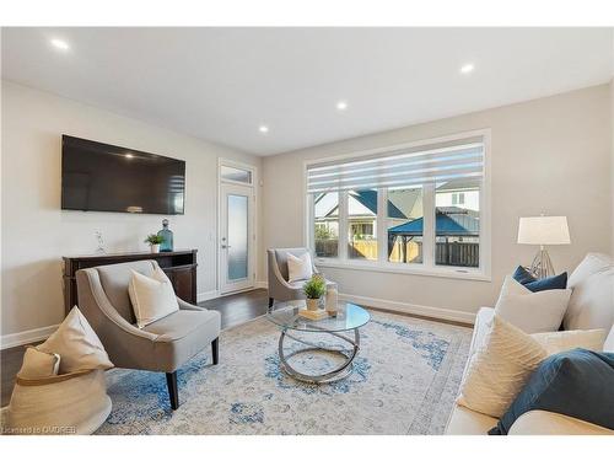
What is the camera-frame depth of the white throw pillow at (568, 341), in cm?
104.7
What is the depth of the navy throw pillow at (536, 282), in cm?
179.5
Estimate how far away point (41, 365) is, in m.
1.422
